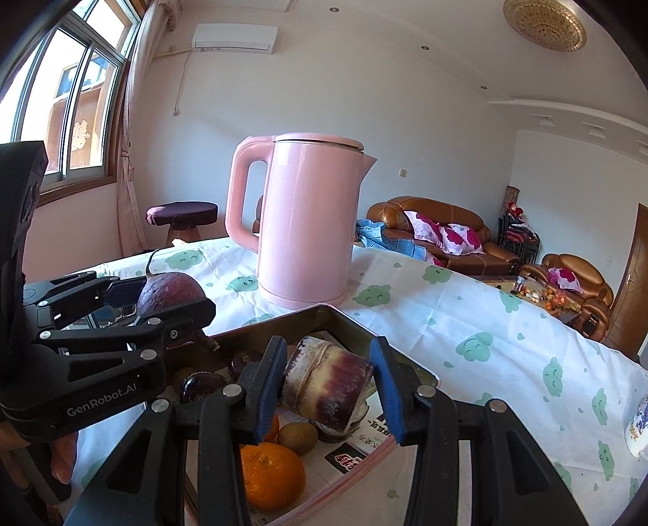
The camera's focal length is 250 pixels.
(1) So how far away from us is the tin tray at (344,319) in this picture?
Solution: 25.3 centimeters
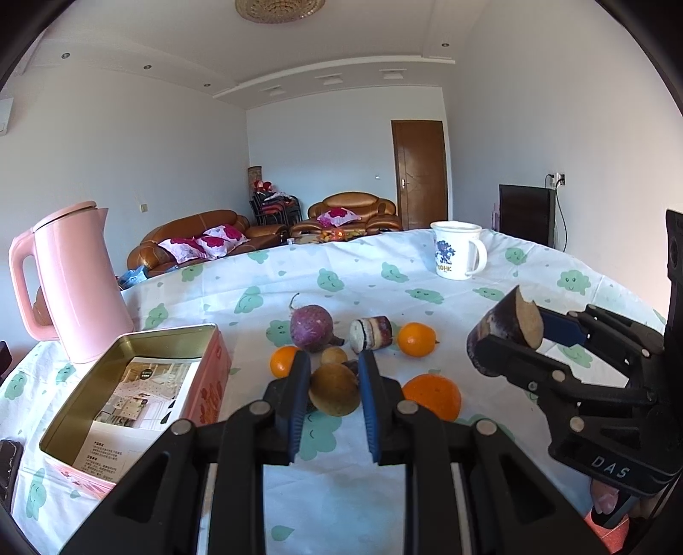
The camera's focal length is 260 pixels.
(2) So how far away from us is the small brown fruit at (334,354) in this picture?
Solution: 23.9 centimeters
